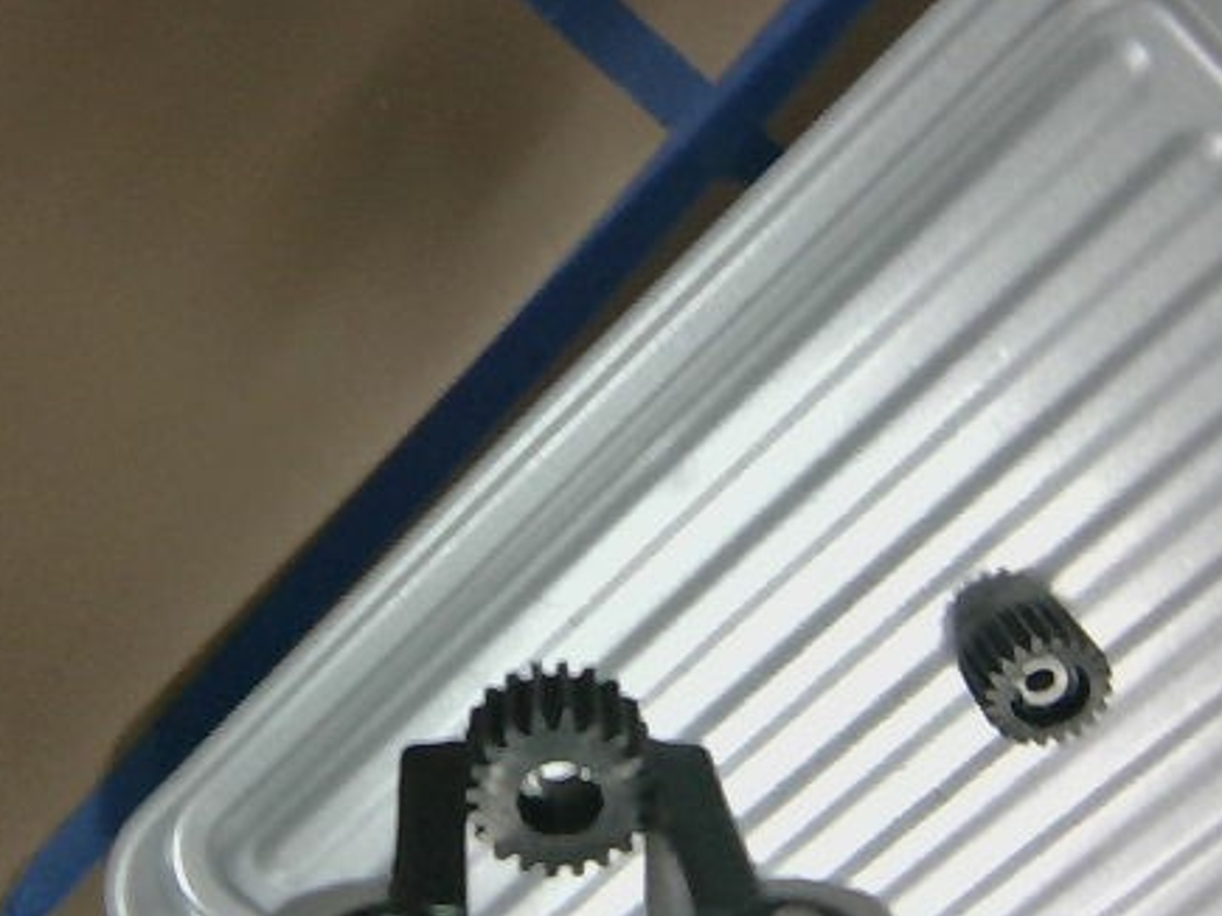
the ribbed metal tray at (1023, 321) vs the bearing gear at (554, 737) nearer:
The bearing gear.
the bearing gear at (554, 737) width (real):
19 mm.
